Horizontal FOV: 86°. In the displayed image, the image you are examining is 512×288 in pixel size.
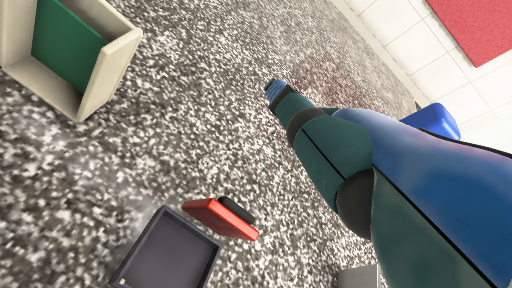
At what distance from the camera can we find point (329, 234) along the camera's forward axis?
20.06 inches

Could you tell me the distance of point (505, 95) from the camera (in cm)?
144.5

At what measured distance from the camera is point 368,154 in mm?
86

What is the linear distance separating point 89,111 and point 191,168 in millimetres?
142

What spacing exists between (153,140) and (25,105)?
0.14 m

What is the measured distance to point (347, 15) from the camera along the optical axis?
139.1 centimetres

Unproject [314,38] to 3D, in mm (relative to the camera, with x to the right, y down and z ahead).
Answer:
(189, -340, 895)

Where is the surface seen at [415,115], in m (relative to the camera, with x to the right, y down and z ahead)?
(0.409, -0.073, 0.711)

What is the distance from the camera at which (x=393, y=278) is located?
0.07 meters

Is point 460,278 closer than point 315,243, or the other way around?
point 460,278

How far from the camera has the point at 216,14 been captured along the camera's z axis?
0.60 metres

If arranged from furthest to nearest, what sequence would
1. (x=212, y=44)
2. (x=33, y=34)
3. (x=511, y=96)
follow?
(x=511, y=96), (x=212, y=44), (x=33, y=34)

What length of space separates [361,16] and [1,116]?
59.29 inches

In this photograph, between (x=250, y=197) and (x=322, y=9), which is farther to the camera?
(x=322, y=9)

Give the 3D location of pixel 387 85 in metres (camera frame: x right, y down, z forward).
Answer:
(0.559, -0.249, 1.180)

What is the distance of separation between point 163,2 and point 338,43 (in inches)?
27.87

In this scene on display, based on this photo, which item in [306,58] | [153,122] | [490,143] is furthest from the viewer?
[490,143]

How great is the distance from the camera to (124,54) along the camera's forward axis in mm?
270

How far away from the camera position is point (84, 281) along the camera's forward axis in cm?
25.9

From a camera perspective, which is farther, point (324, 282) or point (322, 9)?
point (322, 9)

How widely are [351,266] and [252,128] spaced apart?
31.1cm

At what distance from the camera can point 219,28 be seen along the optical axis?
1.911ft

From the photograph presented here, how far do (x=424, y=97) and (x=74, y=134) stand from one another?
5.581 feet
